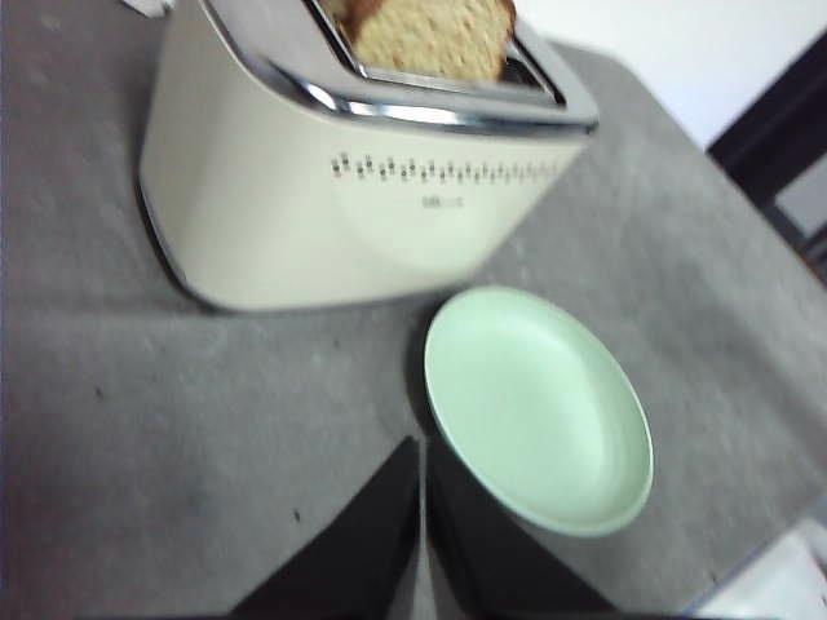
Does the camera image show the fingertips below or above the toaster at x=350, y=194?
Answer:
Below
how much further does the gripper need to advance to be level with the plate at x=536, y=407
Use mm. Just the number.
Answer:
303
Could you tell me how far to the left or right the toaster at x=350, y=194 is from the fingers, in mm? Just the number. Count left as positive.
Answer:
39
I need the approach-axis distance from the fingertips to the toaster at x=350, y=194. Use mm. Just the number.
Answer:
203
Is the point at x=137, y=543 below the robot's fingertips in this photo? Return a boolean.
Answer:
True
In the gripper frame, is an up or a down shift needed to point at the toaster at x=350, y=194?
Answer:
up
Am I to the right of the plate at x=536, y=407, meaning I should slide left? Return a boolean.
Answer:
False
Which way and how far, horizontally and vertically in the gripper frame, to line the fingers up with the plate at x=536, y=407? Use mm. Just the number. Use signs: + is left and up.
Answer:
(-89, -163)
